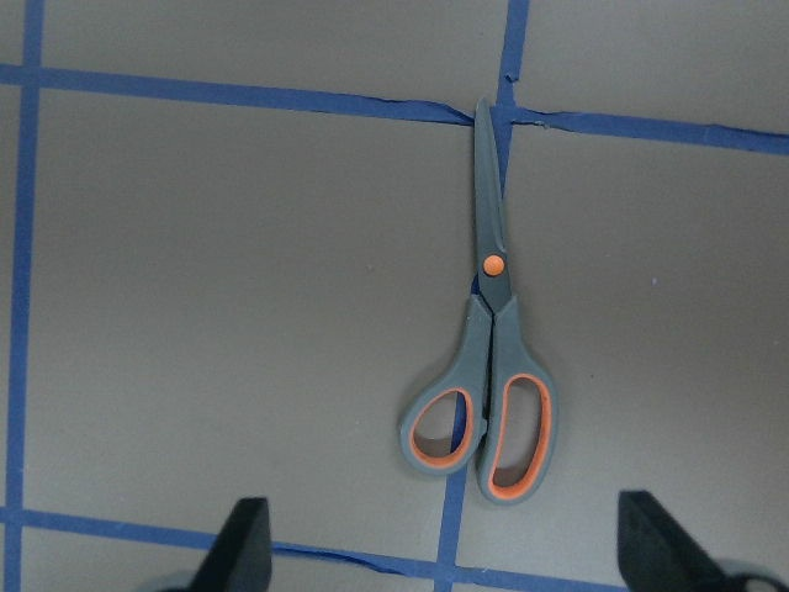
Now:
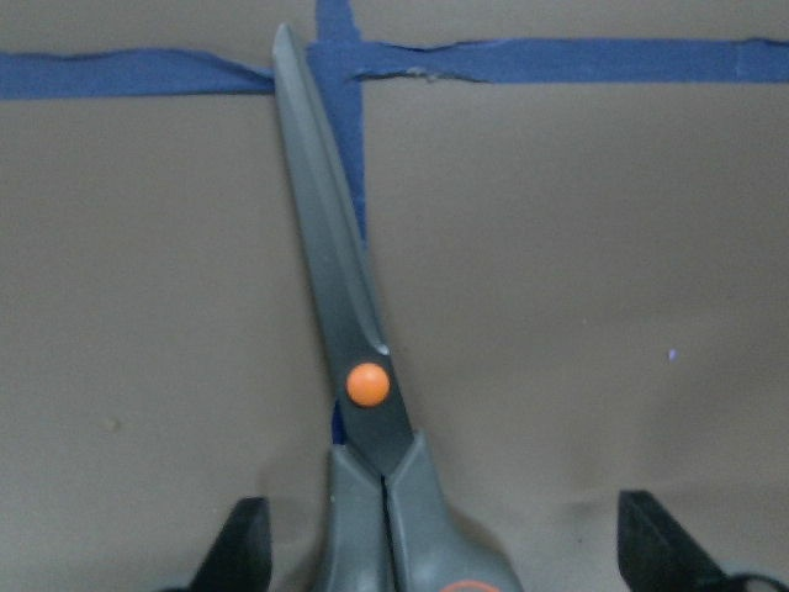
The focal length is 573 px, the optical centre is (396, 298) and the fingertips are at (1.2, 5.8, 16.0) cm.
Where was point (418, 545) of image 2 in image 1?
[505, 350]
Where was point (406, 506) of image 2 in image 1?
[502, 329]
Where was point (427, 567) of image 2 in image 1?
[508, 363]
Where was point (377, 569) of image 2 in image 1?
[483, 357]
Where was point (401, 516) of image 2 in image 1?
[499, 334]
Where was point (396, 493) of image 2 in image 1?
[498, 323]
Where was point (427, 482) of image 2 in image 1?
[514, 320]
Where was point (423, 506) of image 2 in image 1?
[511, 331]
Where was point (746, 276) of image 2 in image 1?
[700, 246]
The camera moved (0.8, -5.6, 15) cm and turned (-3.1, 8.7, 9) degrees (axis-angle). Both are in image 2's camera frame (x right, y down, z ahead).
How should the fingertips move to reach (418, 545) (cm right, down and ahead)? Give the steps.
Match in image 1: (505, 350)
Lens distortion: small
Corrected for the turn = (505, 350) rotated by (3.1, -8.7, -9) degrees = (421, 308)
Shift in y = 308 − 545 = -237 px
Pixels from centre = 308 − 298 = 10 px
Depth = (focal length × move down − pixels from centre × move ahead) / shift = (573 × (-5.6) − 10 × 15) / (-237) = (-3208.8 − 150) / (-237) = -3358.8 / (-237) = 14.2 cm
Right of the camera = (x − centre x) × depth / focal length = (418 − 396) × 14.2 / 573 = 0.5 cm
Down from the camera = (y − centre y) × depth / focal length = (545 − 298) × 14.2 / 573 = 6.1 cm
Offset = (right, down, depth) − fingertips = (0.5, 6.1, 14.2) − (1.2, 5.8, 16.0) = (-0.7, 0.3, -1.8) cm
Between the fingers? yes
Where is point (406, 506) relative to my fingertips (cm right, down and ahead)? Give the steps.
Match in image 1: (502, 329)
Lens distortion: small
Corrected for the turn = (502, 329) rotated by (3.1, -8.7, -9) degrees = (415, 288)
Shift in y = 288 − 506 = -218 px
Pixels from centre = 288 − 298 = -10 px
Depth = (focal length × move down − pixels from centre × move ahead) / shift = (573 × (-5.6) − (-10) × 15) / (-218) = (-3208.8 − (-150)) / (-218) = -3058.8 / (-218) = 14.0 cm
Right of the camera = (x − centre x) × depth / focal length = (406 − 396) × 14.0 / 573 = 0.2 cm
Down from the camera = (y − centre y) × depth / focal length = (506 − 298) × 14.0 / 573 = 5.1 cm
Offset = (right, down, depth) − fingertips = (0.2, 5.1, 14.0) − (1.2, 5.8, 16.0) = (-1.0, -0.7, -2.0) cm
Between the fingers? yes
